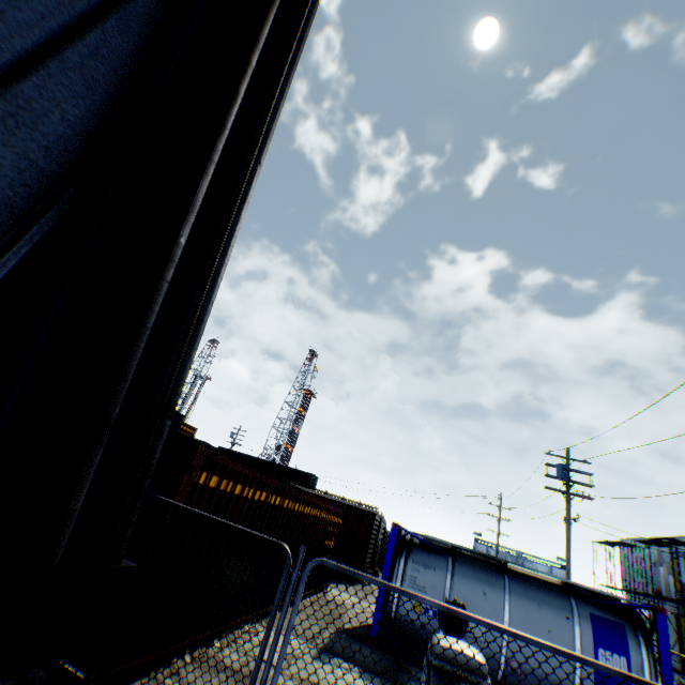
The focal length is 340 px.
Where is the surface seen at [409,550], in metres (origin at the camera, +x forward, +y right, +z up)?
(10.33, 2.02, -6.28)

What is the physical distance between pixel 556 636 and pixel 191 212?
40.2ft

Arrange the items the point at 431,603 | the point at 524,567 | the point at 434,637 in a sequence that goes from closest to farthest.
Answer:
the point at 431,603 < the point at 434,637 < the point at 524,567

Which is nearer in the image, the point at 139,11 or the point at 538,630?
the point at 139,11

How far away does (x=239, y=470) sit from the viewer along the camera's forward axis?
6.25m

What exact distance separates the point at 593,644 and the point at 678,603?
32348mm

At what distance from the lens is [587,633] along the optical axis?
8.61 meters

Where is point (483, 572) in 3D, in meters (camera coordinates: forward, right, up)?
(9.78, 4.02, -6.56)

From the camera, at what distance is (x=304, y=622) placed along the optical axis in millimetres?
9109

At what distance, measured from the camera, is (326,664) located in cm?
702

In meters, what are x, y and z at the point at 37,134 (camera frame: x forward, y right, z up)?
(1.54, -1.37, 0.94)

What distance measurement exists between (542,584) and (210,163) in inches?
491

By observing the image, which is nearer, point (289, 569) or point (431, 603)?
point (431, 603)

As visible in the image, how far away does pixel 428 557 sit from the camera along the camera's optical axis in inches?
400

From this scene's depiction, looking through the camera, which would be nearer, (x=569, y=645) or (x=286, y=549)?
(x=286, y=549)

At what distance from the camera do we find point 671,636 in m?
29.9

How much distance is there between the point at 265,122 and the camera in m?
2.47

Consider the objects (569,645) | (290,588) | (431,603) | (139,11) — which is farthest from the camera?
(569,645)

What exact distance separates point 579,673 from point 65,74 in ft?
44.0

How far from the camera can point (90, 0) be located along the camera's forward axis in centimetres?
165

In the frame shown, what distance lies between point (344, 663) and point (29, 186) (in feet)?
31.7

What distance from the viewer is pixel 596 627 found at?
8.65 metres

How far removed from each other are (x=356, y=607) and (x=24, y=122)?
51.6 feet
